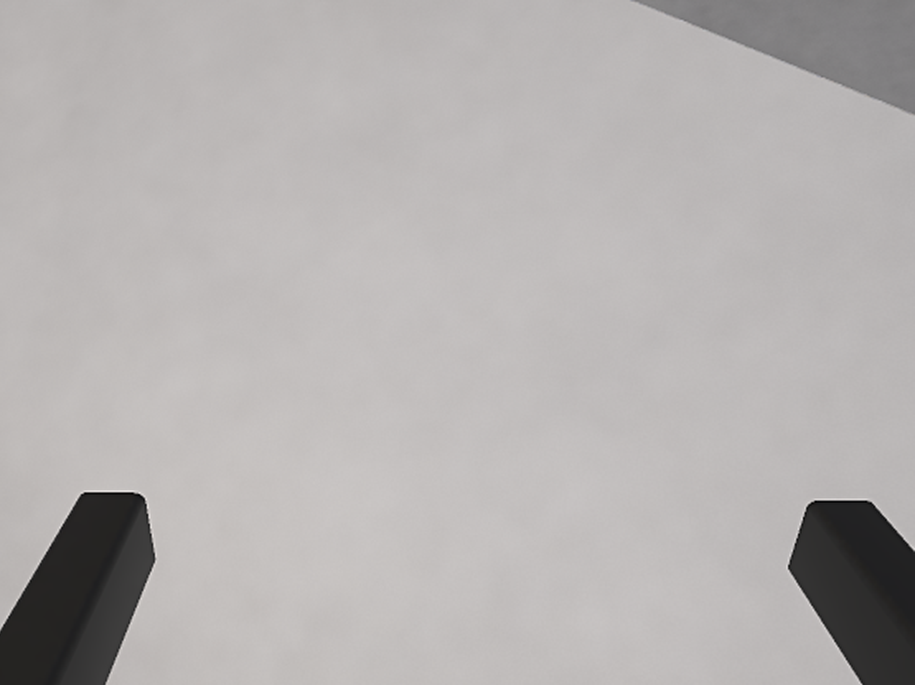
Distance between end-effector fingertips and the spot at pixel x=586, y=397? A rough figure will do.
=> 20 cm in a straight line.
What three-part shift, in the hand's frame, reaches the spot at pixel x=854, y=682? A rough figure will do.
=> 13 cm to the right, 12 cm down and 9 cm forward from the fingertips.
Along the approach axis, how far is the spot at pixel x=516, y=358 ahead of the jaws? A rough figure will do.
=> The spot at pixel x=516, y=358 is 19 cm ahead.
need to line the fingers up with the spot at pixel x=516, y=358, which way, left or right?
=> Right, as far as I can tell.
